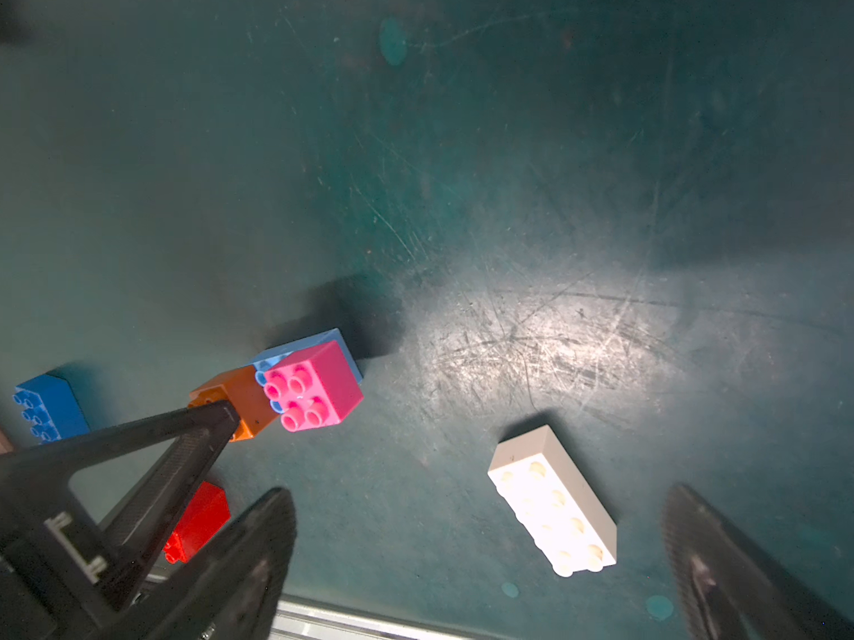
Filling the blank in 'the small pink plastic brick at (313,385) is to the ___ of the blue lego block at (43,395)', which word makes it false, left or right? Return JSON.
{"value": "left"}
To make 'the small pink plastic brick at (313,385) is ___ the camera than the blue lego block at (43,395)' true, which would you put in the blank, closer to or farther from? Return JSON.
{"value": "closer to"}
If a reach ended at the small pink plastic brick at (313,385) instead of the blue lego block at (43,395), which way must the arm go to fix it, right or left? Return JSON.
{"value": "left"}
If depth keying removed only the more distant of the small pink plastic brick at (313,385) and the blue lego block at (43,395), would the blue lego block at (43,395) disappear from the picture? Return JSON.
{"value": "yes"}
